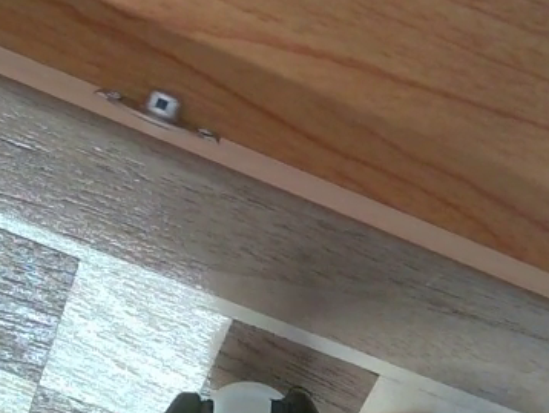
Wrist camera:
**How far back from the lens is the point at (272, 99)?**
Approximately 12.5 centimetres.

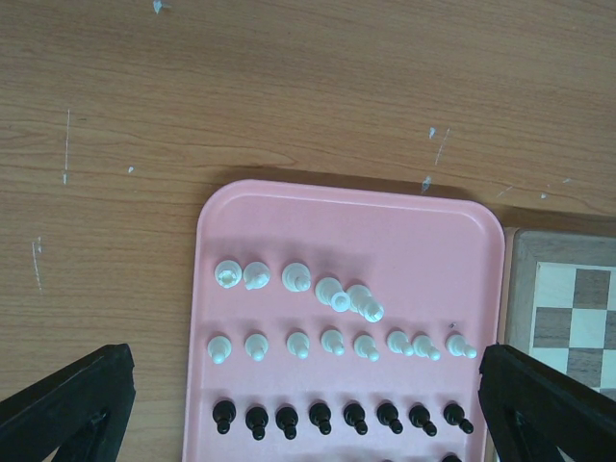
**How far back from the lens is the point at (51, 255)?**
Approximately 23.8 centimetres.

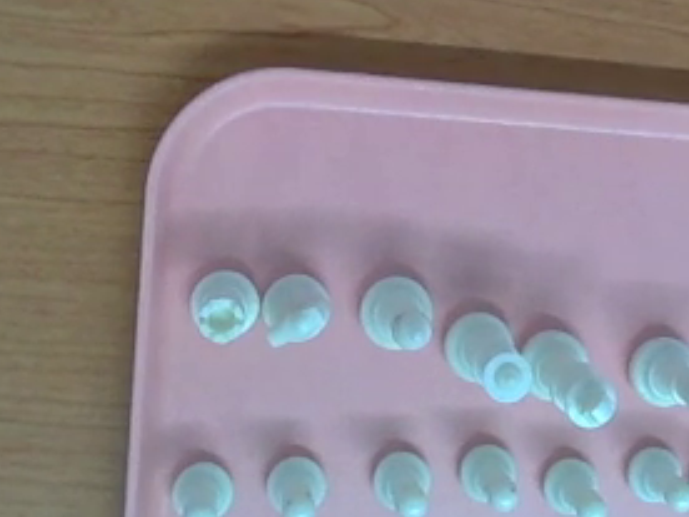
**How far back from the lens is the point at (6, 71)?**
Approximately 25.8 centimetres.

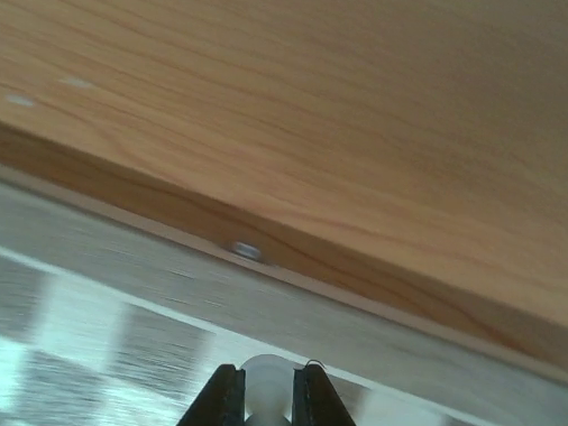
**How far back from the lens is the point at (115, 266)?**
Approximately 15.4 centimetres.

